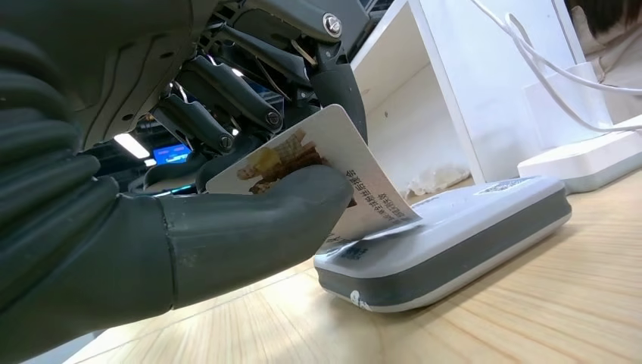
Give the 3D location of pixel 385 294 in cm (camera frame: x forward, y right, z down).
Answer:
(12.9, 2.5, 4.3)

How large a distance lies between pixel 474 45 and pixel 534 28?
91 mm

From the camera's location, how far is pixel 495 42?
1.160ft

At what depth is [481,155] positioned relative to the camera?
0.334 metres

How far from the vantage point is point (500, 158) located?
0.339 meters

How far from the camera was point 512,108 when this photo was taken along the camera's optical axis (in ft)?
1.146

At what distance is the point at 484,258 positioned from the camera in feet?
0.446

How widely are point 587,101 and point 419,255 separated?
0.792ft

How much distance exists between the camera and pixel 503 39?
0.357m

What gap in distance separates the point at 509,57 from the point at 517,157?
11.2 cm

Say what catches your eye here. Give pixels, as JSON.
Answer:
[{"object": "card reader", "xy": [453, 227]}, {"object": "ID card", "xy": [347, 150]}]

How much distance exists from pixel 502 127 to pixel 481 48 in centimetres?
8.9

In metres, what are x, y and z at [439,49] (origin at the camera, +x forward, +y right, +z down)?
(0.334, 0.121, -0.139)

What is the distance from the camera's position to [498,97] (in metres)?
0.346

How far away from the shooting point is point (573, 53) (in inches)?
15.01
